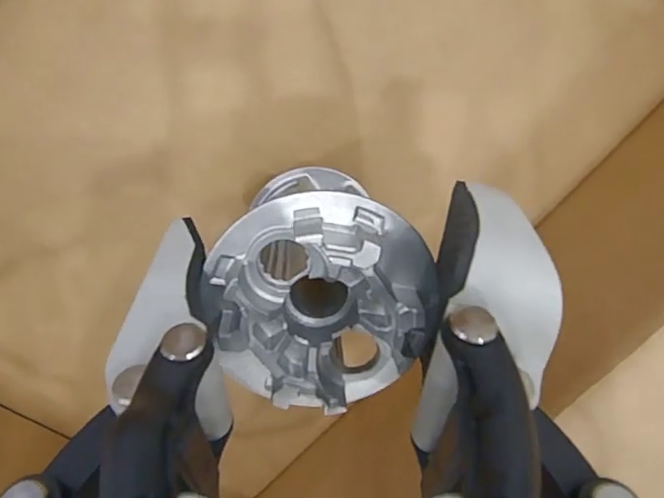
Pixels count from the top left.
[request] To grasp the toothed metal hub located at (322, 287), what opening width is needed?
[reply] 2.1 in.
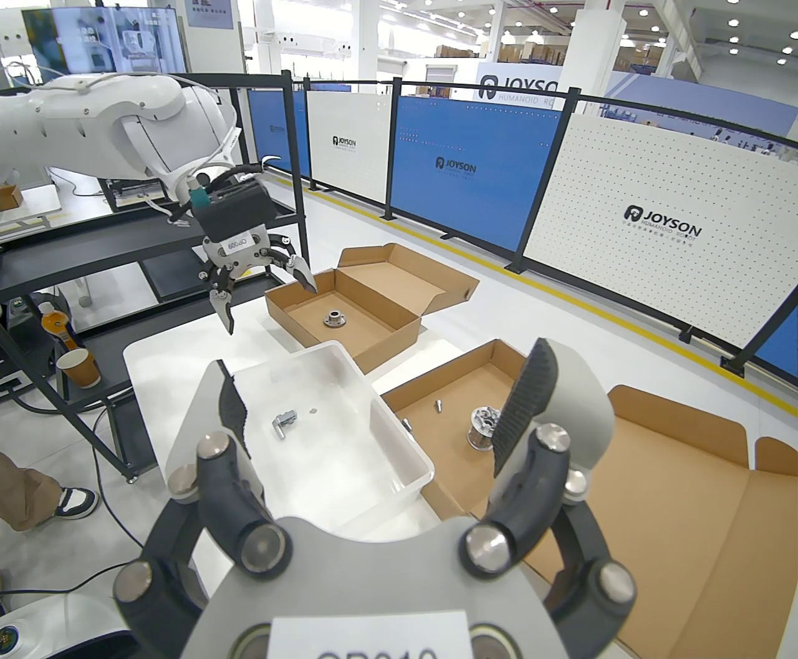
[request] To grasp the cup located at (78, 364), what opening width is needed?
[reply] 2.9 in.
